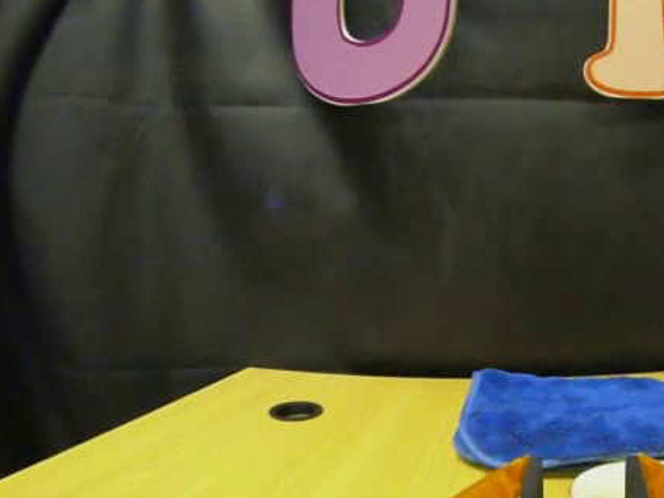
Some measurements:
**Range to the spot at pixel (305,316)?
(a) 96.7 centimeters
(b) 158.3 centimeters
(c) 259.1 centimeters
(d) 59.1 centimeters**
d

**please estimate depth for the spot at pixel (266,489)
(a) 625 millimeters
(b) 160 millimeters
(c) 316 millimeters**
c

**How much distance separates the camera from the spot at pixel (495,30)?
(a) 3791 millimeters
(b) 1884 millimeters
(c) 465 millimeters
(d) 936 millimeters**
c

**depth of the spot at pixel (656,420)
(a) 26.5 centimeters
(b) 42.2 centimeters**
a

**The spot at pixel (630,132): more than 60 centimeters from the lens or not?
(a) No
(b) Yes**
a

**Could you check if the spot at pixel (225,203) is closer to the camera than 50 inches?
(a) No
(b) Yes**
b

